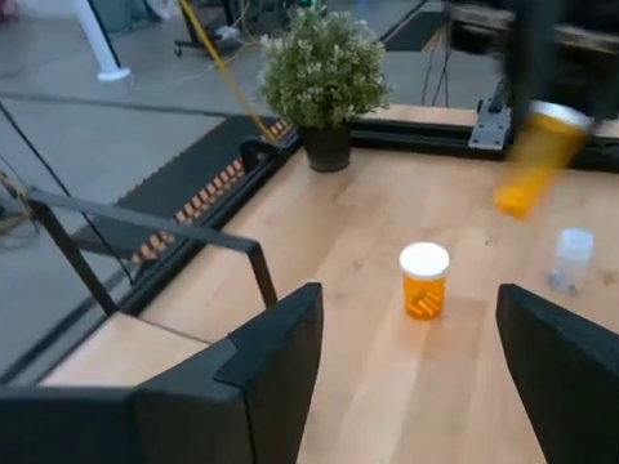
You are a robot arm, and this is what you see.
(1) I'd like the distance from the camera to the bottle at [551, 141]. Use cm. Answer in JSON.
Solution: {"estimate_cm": 21.7}
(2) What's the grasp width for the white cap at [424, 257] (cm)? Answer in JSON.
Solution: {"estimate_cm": 4.4}
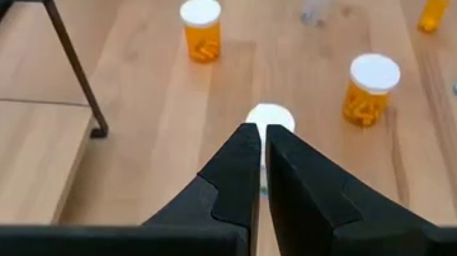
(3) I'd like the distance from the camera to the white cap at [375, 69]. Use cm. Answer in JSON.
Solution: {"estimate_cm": 38.5}
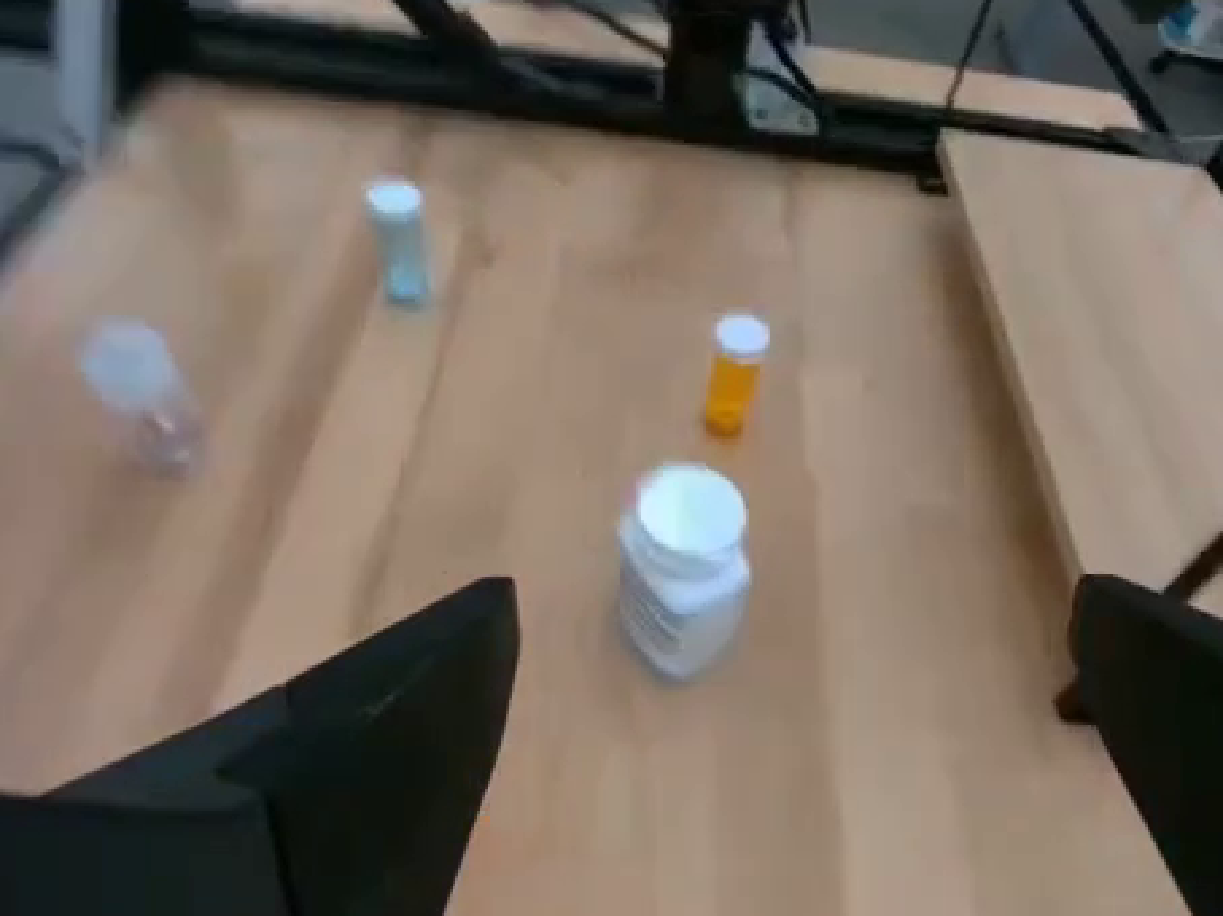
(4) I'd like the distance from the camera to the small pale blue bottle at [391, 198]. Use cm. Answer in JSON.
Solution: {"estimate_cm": 42.8}
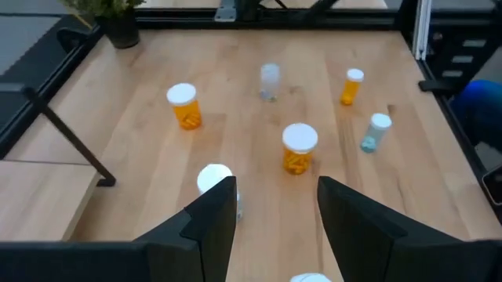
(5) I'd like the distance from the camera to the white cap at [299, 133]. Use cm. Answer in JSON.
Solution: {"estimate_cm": 33.3}
